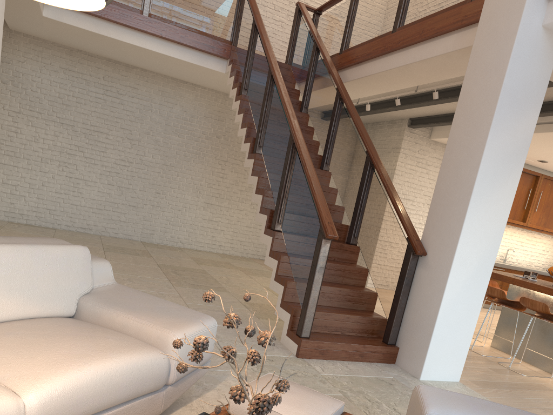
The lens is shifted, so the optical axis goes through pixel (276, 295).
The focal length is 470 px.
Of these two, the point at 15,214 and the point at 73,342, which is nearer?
the point at 73,342

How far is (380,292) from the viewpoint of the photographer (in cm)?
452

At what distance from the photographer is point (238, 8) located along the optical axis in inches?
265

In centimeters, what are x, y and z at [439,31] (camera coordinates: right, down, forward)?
(155, -250, 446)

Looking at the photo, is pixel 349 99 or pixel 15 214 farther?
pixel 15 214

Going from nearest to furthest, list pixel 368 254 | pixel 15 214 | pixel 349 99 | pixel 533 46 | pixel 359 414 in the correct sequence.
pixel 359 414, pixel 533 46, pixel 368 254, pixel 349 99, pixel 15 214

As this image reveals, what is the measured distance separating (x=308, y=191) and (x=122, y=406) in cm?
266

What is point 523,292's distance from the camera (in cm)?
554

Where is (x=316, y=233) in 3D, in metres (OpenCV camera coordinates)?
(0.33, -0.52, 3.93)

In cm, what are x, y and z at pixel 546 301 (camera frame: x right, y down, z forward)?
(302, 7, 526)

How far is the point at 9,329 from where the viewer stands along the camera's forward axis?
6.94ft

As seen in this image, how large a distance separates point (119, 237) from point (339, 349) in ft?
18.6

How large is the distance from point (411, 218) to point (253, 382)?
23.9 ft

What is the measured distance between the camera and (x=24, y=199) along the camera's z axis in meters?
7.67

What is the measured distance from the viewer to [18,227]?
7288 millimetres

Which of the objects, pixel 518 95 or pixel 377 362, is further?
pixel 377 362

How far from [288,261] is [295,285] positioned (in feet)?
1.00

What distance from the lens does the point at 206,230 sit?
8921 millimetres

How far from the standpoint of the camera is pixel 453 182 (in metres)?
3.87

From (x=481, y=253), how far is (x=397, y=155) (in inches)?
195

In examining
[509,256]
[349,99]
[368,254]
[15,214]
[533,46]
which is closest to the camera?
[533,46]

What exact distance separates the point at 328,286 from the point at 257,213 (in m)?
1.25

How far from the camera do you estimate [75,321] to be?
244cm
